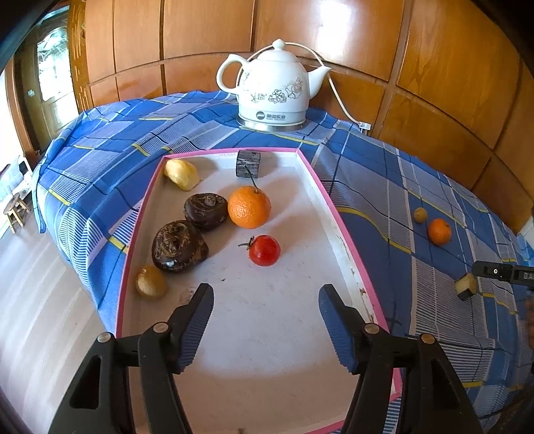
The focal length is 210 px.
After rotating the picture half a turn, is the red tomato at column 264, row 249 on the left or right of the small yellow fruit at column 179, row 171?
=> Left
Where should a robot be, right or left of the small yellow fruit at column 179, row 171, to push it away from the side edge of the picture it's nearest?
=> Left
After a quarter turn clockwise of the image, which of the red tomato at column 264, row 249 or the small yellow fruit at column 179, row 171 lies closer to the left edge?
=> The red tomato
